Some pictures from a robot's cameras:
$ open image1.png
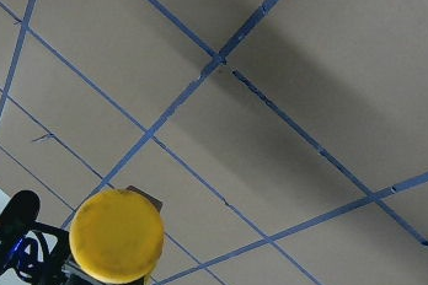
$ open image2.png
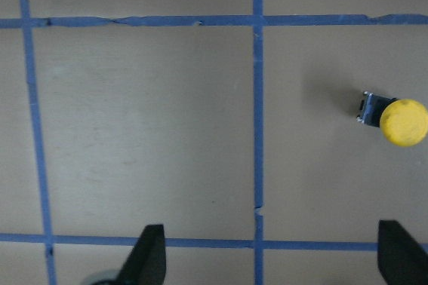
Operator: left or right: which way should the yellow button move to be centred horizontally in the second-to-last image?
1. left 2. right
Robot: 2.
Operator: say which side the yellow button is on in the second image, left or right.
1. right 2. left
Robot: 1.
